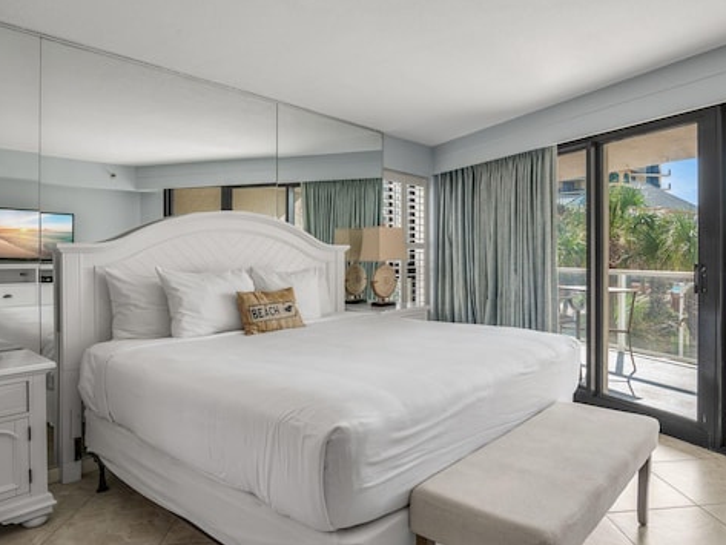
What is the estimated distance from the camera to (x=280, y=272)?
3.41m

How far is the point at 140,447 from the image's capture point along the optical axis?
2.19 metres

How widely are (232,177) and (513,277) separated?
8.26 ft

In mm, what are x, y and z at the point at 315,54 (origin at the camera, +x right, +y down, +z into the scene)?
(-277, -1330, 2891)

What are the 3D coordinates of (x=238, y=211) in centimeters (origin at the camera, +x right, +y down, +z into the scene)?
(-88, -44, 349)

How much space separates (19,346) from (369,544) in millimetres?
2313

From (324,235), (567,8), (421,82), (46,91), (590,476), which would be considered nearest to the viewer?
(590,476)

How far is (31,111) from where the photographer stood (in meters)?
2.76

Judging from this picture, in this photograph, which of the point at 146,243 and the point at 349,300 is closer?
the point at 146,243

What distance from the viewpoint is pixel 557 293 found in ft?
12.5

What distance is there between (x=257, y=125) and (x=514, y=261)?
8.09 ft

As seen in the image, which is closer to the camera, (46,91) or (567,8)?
(567,8)

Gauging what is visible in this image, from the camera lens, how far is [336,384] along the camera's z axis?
1619 mm

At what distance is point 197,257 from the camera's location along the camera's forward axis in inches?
127

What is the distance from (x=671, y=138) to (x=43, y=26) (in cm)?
383

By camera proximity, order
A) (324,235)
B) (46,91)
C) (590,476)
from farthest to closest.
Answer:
(324,235) → (46,91) → (590,476)

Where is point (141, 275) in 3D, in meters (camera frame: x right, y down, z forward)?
(-1.29, 0.02, 2.93)

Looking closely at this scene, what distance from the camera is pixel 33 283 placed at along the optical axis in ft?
8.96

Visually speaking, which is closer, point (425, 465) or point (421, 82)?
point (425, 465)

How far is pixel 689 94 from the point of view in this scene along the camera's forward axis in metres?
2.73

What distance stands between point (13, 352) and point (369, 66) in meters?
2.55

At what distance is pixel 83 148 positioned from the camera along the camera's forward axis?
9.61 ft

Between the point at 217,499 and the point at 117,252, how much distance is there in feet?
5.75
